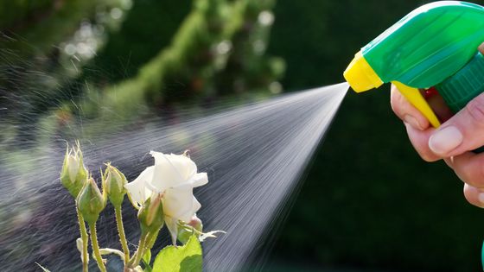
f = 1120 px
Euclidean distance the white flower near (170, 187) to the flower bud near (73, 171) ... 2.2 inches
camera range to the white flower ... 24.8 inches
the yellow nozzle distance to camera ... 31.5 inches
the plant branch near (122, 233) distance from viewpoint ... 25.6 inches
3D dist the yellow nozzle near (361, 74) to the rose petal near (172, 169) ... 8.7 inches
